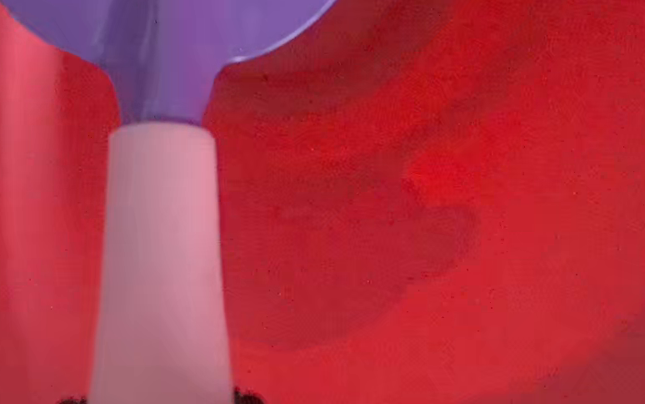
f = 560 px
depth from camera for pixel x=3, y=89 That's 0.144 meters.
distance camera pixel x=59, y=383 0.127 meters from the camera.
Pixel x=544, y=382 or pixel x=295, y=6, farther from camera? Looks like pixel x=544, y=382.
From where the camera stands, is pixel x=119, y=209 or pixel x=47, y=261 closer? Pixel x=119, y=209, it seems.
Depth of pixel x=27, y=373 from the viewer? 0.124 meters or so.
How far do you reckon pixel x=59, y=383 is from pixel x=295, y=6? ~0.096 meters
